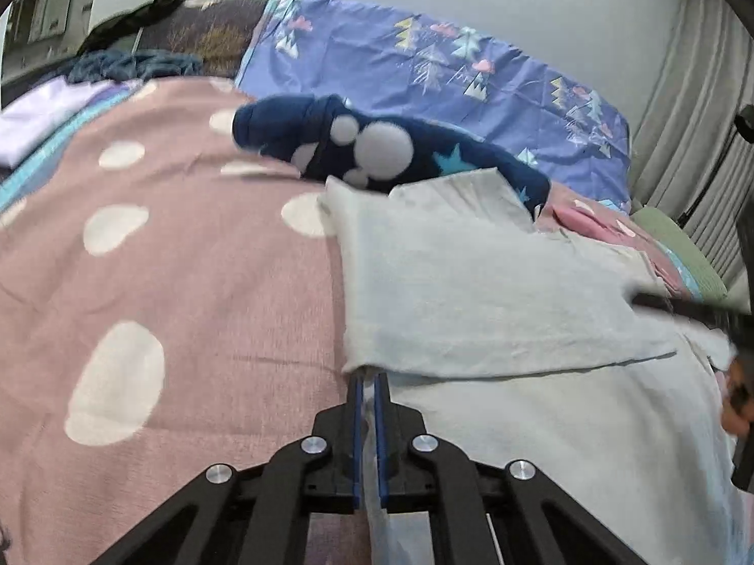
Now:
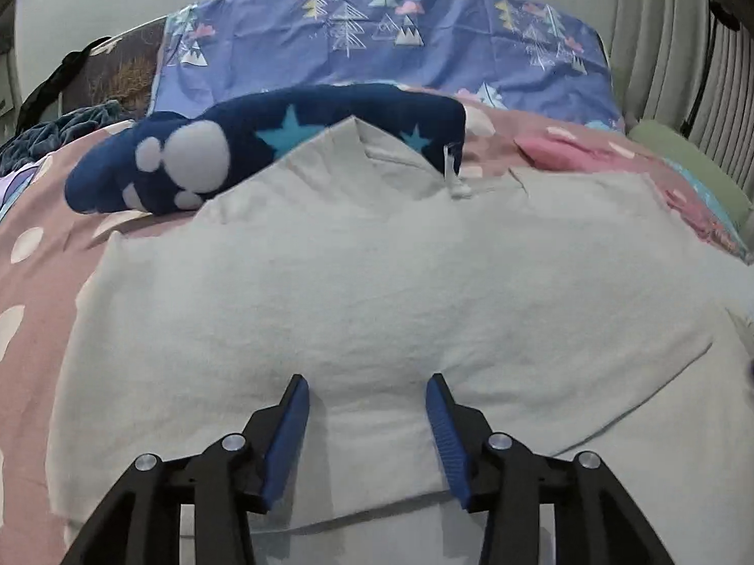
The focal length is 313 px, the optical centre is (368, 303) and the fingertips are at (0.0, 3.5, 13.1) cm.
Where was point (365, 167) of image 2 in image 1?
[498, 204]
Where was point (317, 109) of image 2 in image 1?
[472, 152]
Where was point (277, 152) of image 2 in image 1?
[442, 171]
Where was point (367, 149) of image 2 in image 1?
[501, 192]
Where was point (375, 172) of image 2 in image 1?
[504, 208]
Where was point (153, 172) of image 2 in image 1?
[342, 145]
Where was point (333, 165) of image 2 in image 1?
[482, 195]
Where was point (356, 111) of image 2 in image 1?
[496, 165]
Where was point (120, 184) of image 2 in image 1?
[302, 140]
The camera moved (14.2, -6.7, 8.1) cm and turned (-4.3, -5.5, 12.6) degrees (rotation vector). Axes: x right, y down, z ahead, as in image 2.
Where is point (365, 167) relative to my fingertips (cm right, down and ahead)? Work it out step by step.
Match in image 1: (498, 204)
Lens distortion: too large to triangulate
Depth by eye ≈ 20.2 cm
Right of the camera ≈ -0.2 cm
Down from the camera ≈ -9.4 cm
Offset = (right, down, depth) − fingertips = (-0.2, -9.4, 20.2) − (0.0, 3.5, 13.1) = (-0.2, -12.9, 7.1) cm
Is that point where the fingertips would close? no
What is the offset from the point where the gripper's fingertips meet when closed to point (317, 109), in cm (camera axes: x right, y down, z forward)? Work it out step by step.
Match in image 1: (472, 152)
Lens distortion: too large to triangulate
Depth by eye ≈ 20.2 cm
Right of the camera ≈ -3.8 cm
Down from the camera ≈ -14.7 cm
Offset = (right, down, depth) − fingertips = (-3.8, -14.7, 20.2) − (0.0, 3.5, 13.1) = (-3.8, -18.2, 7.1) cm
Is that point where the fingertips would close? no
